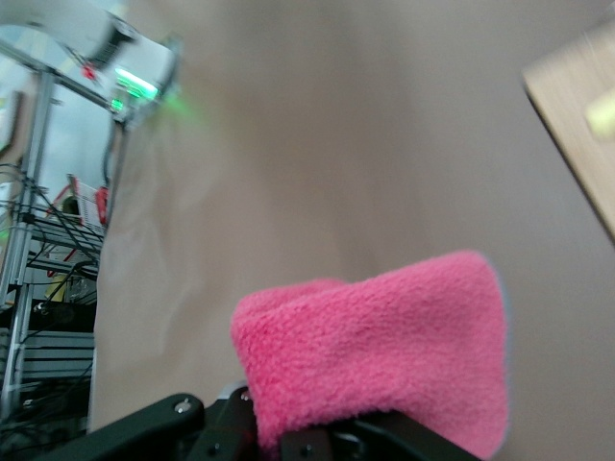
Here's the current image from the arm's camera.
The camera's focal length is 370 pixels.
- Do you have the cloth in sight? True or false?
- True.
